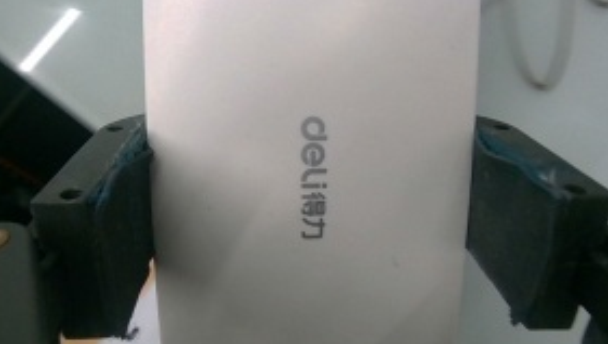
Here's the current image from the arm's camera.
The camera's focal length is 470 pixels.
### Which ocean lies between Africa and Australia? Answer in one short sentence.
The Indian Ocean lies between Africa and Australia.

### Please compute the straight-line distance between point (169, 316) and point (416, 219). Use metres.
About 0.057 m

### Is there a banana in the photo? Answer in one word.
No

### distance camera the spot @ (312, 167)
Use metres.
About 0.097 m

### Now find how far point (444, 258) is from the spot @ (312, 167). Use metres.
About 0.034 m

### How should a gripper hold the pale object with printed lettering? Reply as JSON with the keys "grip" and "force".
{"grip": "opposite sides", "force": "gentle but firm"}

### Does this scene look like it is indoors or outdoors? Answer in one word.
Indoors

